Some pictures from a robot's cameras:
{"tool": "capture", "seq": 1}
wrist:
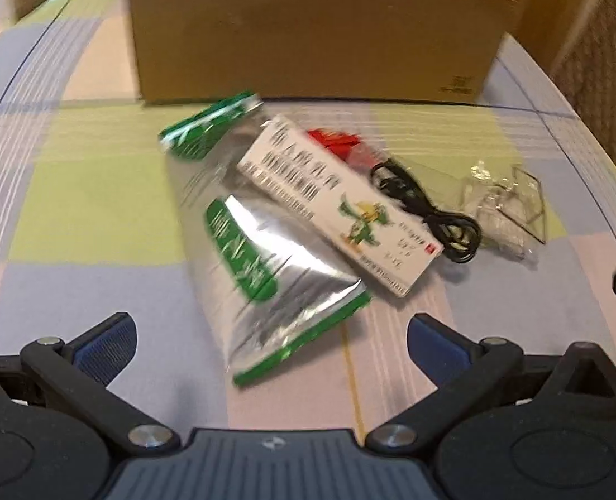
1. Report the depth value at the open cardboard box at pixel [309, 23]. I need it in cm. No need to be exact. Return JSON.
{"estimate_cm": 29}
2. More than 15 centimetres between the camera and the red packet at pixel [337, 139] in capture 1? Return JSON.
{"estimate": true}
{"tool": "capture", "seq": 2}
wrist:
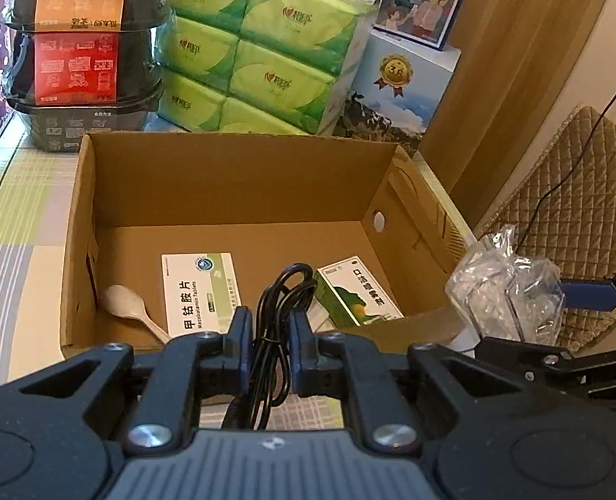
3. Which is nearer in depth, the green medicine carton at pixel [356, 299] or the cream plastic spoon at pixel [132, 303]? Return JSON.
{"estimate": "cream plastic spoon"}
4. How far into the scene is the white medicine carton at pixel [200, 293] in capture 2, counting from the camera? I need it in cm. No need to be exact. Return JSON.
{"estimate_cm": 38}
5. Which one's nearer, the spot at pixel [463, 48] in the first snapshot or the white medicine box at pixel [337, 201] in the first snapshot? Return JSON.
{"estimate": "white medicine box at pixel [337, 201] in the first snapshot"}
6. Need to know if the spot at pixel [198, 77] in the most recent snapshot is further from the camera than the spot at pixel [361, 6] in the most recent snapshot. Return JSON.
{"estimate": true}
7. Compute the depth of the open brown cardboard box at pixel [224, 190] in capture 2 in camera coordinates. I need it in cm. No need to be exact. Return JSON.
{"estimate_cm": 43}
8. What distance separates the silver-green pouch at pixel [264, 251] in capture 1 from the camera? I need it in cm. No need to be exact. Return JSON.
{"estimate_cm": 22}
